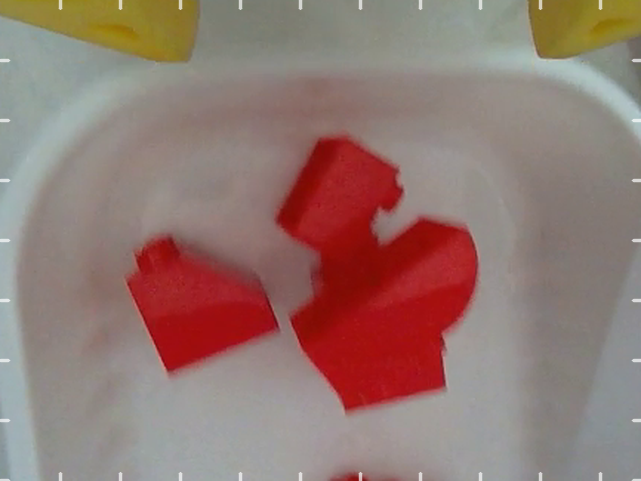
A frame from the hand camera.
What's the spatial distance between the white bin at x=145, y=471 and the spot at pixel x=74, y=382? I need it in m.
0.053 meters

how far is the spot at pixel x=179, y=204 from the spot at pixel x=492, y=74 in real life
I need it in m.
Roughly 0.101 meters.

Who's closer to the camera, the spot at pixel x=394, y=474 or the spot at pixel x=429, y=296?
The spot at pixel x=429, y=296 is closest.

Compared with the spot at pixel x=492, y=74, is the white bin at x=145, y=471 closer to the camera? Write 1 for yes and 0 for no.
0

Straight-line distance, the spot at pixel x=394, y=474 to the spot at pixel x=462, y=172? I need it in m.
roughly 0.111 meters

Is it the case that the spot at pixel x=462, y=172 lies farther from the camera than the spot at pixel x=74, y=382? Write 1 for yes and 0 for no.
1

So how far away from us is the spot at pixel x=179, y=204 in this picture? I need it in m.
Around 0.183 meters.

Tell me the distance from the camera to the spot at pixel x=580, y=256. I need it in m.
Somewhere near 0.177 meters.

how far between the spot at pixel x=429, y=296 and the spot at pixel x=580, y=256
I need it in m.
Just about 0.072 meters.

